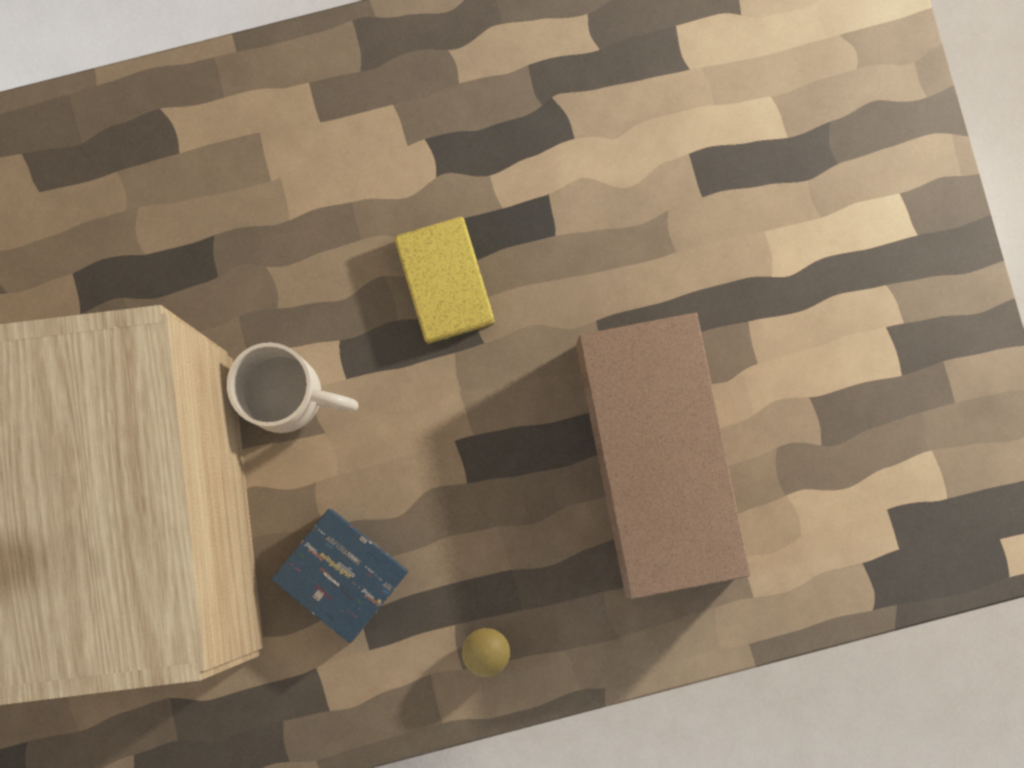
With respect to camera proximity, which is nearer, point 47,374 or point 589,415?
point 47,374

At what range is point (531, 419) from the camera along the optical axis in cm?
156.0

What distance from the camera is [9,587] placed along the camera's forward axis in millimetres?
1247

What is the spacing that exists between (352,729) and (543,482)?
0.261m

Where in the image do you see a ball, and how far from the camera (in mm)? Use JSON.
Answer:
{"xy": [486, 652], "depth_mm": 1502}

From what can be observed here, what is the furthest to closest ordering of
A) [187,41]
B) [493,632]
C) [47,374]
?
[187,41] → [493,632] → [47,374]

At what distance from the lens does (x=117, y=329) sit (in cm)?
126.3

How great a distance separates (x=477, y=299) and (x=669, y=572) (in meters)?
0.280

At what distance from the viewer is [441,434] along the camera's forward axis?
155.8 centimetres

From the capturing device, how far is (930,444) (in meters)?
1.558

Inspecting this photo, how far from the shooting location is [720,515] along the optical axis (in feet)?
4.841

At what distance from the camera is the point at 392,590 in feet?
4.990

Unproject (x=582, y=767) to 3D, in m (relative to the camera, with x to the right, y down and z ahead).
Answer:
(0.088, 0.481, 2.307)

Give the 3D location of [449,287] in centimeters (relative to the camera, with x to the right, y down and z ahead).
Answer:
(-5.3, -8.1, 154.5)

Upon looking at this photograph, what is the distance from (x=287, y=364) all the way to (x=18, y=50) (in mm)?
1032

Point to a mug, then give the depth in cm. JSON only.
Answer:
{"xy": [278, 389], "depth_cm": 155.7}

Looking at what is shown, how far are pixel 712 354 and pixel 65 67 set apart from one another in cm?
117.8

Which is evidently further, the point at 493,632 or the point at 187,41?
the point at 187,41

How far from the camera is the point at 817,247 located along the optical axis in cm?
157.4
